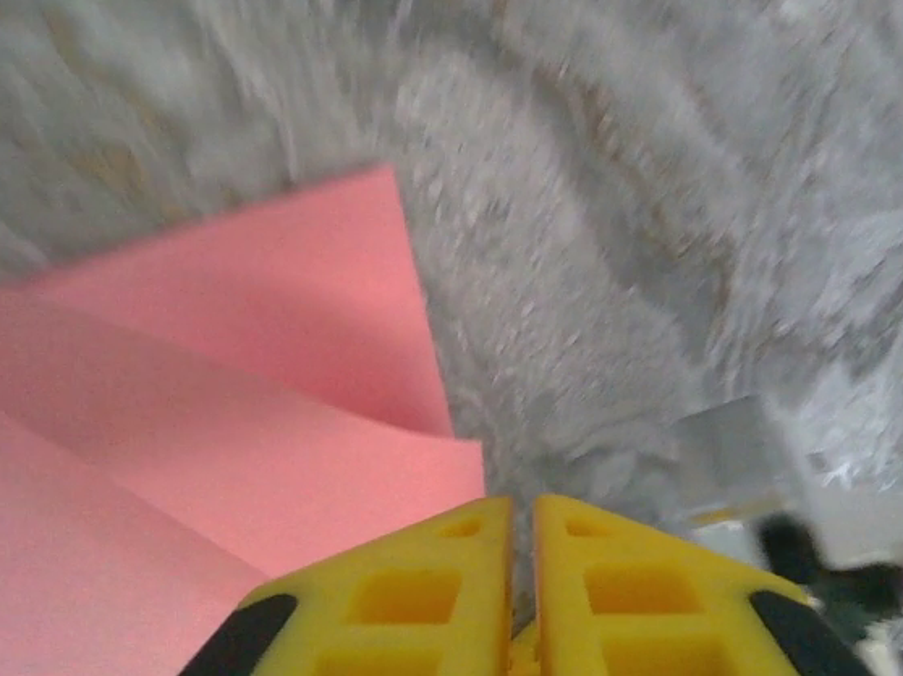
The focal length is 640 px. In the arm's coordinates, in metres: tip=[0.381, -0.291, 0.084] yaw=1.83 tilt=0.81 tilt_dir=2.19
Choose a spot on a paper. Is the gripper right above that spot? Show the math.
Paper: at (279, 476)
Where the gripper would land: (318, 415)
Error right in the picture ≈ -0.010 m
Error up in the picture ≈ -0.012 m
Picture right, in the arm's axes = (cos(yaw), sin(yaw)) = (cos(1.83), sin(1.83)) = (-0.256, 0.967)
Picture up, in the arm's axes = (-sin(yaw), cos(yaw)) = (-0.967, -0.256)
Move = error right * picture right + error up * picture up = -0.010 * (-0.256, 0.967) + (-0.012) * (-0.967, -0.256) = (0.014, -0.007) m
Target = tip + move = (0.381, -0.291) + (0.014, -0.007) = (0.395, -0.298) m
Distance to move = sqrt(0.014^2 + (-0.007)^2) = 0.016 m
Lined up (within 0.02 m)? 0.016 < 0.02, so yes
